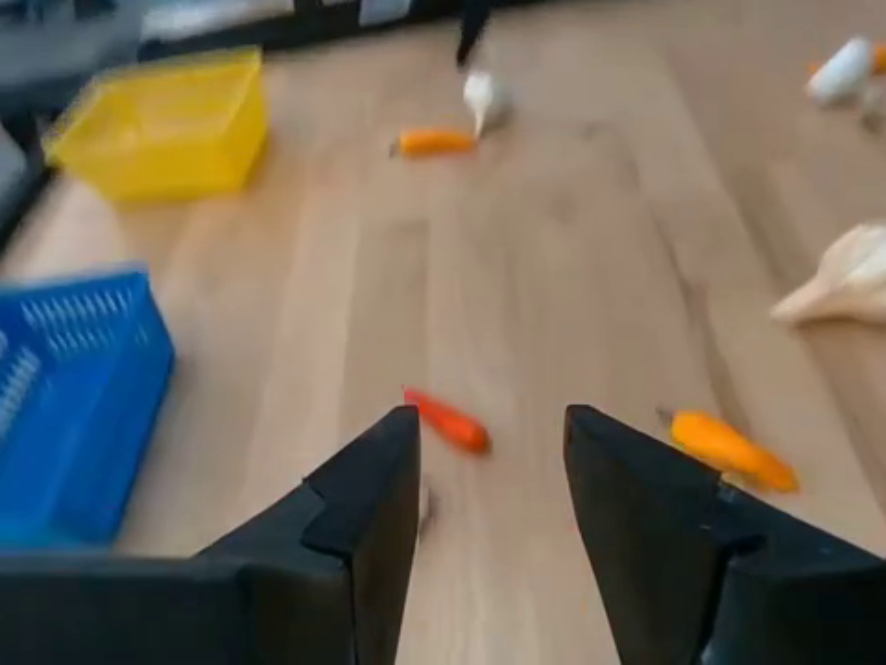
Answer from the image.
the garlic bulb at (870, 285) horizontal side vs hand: right
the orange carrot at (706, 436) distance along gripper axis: 0.13 m
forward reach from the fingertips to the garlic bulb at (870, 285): 0.16 m
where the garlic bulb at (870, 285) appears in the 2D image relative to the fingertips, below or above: above
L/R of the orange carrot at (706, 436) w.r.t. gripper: right
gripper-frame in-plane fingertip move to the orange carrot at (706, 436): right 0.11 m and down 0.07 m
